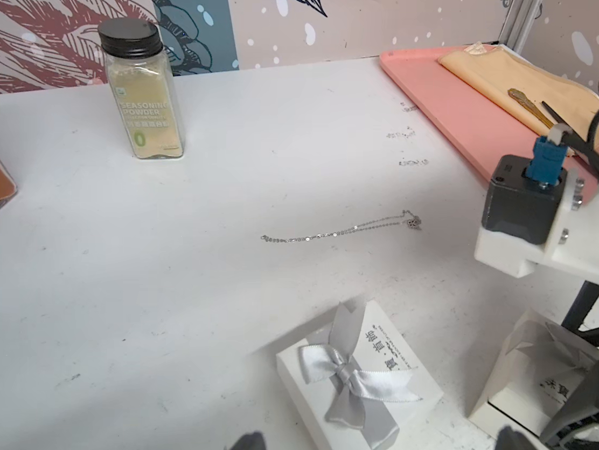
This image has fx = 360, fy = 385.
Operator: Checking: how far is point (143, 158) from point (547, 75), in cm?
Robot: 60.7 cm
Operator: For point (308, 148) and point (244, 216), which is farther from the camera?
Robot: point (308, 148)
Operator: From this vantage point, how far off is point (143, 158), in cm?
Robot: 39.6 cm
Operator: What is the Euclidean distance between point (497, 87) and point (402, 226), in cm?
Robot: 34.2 cm
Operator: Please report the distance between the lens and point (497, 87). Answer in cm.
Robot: 52.3 cm
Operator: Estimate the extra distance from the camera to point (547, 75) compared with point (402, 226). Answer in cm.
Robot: 20.3 cm
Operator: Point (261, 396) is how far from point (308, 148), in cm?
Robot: 25.9 cm
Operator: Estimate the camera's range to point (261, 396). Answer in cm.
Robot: 24.3 cm
